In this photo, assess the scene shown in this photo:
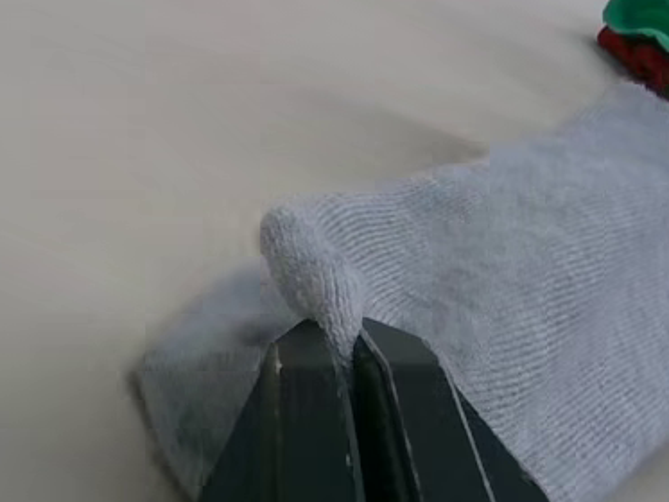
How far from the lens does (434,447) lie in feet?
0.218

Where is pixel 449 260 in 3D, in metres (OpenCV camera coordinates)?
(0.019, 0.002, 0.125)

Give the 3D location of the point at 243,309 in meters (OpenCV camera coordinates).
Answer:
(-0.017, 0.011, 0.130)

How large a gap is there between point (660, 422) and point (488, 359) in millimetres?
52

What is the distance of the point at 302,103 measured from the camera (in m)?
0.216

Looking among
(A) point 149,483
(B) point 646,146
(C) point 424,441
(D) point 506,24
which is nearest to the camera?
(C) point 424,441

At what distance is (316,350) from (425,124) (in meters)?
0.173

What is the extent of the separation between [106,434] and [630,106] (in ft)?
0.509

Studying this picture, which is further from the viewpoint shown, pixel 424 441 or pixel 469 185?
pixel 469 185

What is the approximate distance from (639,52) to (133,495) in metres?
0.360

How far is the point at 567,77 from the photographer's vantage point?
0.333 meters

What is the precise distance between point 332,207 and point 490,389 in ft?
0.131

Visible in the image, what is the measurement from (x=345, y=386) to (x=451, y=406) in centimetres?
1.1

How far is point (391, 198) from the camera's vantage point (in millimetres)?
123

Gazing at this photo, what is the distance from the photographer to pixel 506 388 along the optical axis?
0.120m

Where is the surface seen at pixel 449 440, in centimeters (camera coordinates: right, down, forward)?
(1.1, 1.8, 6.8)

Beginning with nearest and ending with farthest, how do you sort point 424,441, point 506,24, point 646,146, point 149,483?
point 424,441, point 149,483, point 646,146, point 506,24

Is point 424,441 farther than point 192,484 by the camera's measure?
No

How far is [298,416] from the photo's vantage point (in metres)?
0.067

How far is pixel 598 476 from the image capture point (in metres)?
0.129

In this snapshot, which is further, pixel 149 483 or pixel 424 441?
pixel 149 483

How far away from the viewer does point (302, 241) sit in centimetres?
10.0

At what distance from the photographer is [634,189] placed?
6.51 inches
